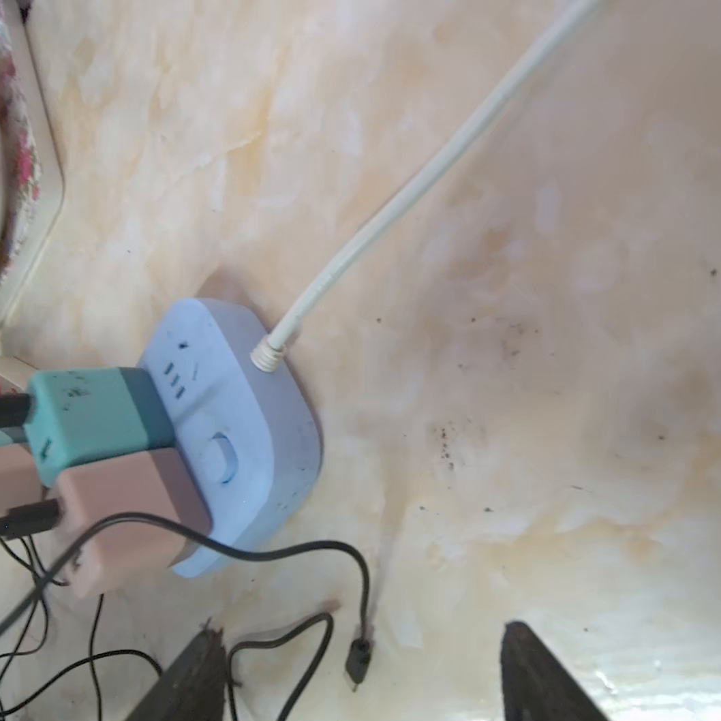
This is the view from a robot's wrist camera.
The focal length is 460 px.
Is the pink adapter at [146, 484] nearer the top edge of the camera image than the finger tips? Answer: Yes
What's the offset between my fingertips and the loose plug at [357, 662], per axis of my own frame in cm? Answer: 0.3 cm to the left, 8.1 cm down and 5.5 cm forward
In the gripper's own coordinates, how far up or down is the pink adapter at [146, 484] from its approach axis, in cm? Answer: 2.2 cm down
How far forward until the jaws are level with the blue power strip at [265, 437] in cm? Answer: 8.3 cm
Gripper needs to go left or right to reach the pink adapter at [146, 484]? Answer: Left
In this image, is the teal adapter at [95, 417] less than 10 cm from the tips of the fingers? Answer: No
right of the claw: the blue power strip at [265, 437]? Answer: No
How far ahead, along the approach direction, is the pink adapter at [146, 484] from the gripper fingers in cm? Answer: 8.3 cm
